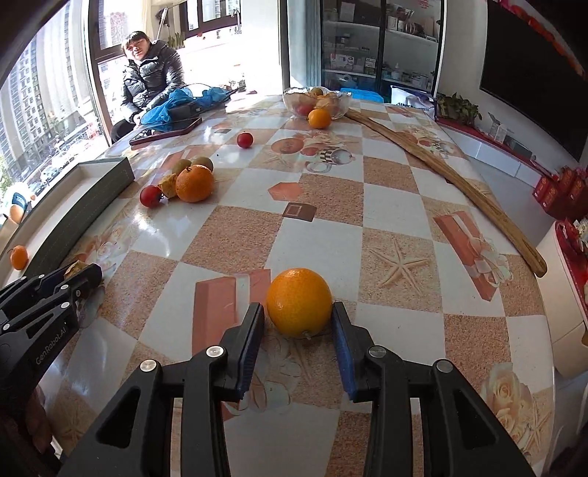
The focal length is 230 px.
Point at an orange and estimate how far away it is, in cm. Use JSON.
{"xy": [298, 300], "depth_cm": 10.2}
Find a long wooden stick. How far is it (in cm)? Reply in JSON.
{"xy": [440, 166], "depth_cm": 22.8}
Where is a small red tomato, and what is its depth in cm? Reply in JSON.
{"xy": [150, 196], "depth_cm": 18.5}
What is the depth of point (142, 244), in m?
0.164
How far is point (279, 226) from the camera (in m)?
0.175
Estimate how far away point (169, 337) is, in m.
0.115
